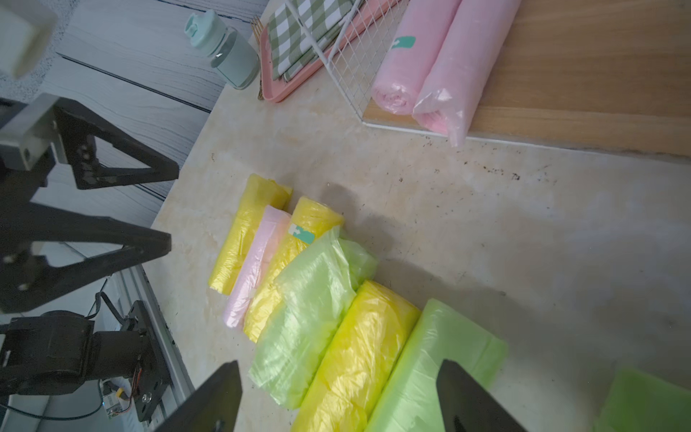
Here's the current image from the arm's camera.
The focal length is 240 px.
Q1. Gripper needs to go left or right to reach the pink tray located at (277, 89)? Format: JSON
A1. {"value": "left"}

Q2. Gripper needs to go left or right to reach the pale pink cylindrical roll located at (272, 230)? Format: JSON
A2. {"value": "left"}

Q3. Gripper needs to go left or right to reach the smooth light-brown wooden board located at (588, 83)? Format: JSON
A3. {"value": "right"}

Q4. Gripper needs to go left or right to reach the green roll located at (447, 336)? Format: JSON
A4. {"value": "right"}

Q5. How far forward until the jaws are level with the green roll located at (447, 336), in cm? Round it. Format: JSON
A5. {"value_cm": 4}

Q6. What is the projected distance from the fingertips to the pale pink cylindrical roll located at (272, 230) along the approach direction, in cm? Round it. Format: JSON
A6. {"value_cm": 16}

